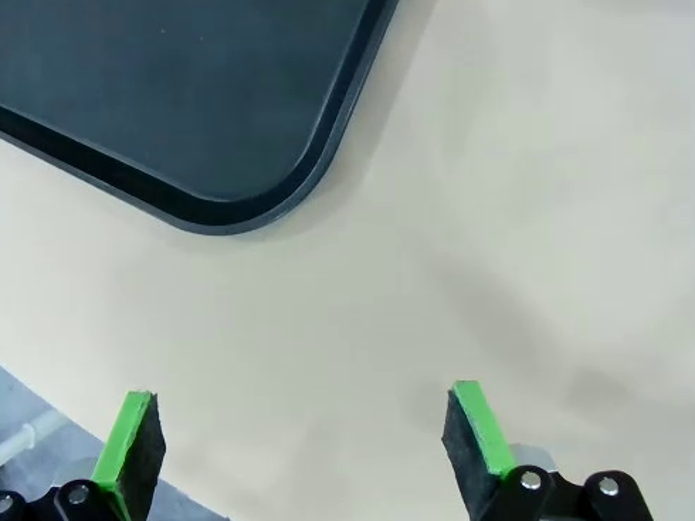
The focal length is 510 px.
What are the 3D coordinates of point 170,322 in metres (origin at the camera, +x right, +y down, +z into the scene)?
(-0.090, 0.032, 0.251)

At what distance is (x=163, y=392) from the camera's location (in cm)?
25.9

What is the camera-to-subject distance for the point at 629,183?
7.81 inches

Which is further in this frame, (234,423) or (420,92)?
(234,423)

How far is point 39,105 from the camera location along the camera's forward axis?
0.241 metres

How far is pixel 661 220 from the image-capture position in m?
0.198

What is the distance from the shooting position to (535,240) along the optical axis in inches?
8.29

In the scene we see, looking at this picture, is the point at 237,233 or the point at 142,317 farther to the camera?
the point at 142,317

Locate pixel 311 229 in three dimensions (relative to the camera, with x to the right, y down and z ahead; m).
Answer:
(-0.016, -0.014, 0.228)

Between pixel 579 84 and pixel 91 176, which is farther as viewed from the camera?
pixel 91 176

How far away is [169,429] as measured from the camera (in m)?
0.264

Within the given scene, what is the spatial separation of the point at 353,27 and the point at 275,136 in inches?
2.33

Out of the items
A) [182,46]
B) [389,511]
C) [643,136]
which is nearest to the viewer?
[643,136]

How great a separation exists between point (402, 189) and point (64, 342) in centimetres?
21.2

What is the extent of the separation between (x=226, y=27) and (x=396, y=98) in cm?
8.5

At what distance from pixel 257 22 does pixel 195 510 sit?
1.369 meters

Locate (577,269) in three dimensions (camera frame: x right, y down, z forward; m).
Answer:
(0.101, 0.004, 0.209)

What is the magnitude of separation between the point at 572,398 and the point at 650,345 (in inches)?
1.75

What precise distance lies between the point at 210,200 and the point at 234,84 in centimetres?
5.5

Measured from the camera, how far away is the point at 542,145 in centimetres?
20.3

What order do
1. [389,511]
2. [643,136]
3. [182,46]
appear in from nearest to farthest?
[643,136] < [182,46] < [389,511]

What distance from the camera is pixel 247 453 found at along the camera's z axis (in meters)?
0.256

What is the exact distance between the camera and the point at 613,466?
22.1 cm
